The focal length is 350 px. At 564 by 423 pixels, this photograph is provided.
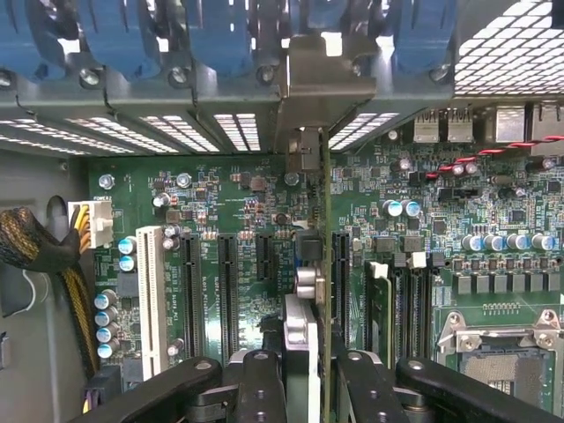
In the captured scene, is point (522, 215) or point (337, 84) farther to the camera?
point (522, 215)

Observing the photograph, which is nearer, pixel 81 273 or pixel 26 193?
pixel 26 193

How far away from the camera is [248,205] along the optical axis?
7.52 inches

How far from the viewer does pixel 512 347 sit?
0.199 metres

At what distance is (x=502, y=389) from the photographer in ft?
0.660

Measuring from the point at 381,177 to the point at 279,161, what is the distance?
0.057m

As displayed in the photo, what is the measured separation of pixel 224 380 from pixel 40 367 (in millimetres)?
112

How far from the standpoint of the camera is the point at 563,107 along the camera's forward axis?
163 millimetres

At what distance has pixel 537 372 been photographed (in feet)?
0.659

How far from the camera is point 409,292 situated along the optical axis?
7.62 inches

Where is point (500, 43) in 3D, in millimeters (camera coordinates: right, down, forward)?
(65, -51, 102)

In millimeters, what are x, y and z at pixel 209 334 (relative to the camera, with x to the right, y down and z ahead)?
(-40, 66, 194)

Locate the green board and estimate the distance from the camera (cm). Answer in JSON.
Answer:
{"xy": [238, 189], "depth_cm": 19.0}

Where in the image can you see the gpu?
(325,263)

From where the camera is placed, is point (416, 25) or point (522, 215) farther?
point (522, 215)

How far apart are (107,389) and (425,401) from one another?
161 millimetres

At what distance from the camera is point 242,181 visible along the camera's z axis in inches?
7.48

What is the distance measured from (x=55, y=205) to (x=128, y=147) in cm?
5.6

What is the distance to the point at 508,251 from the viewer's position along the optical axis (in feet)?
0.648
